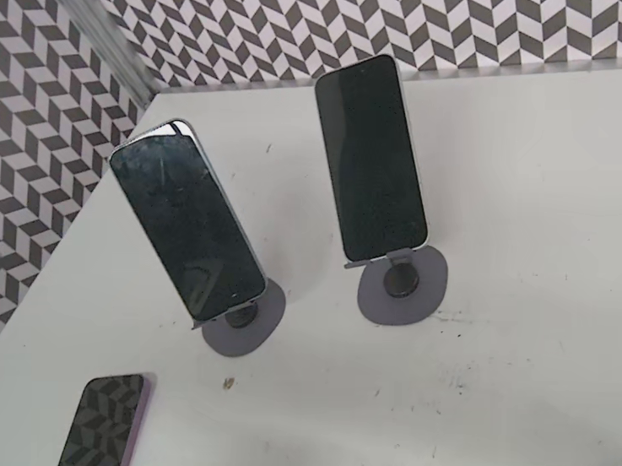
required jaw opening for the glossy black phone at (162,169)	0.073 m
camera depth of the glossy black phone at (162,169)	0.445 m
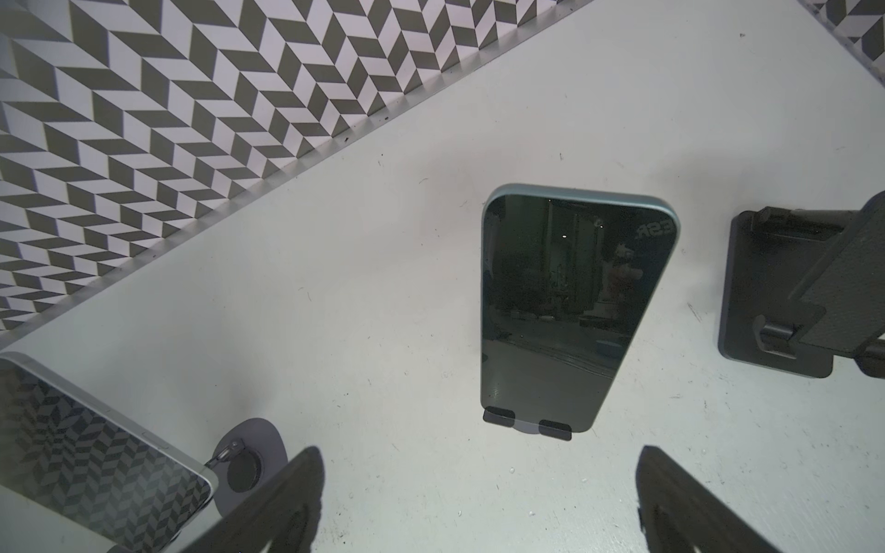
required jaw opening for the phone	0.067 m
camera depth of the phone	0.116 m
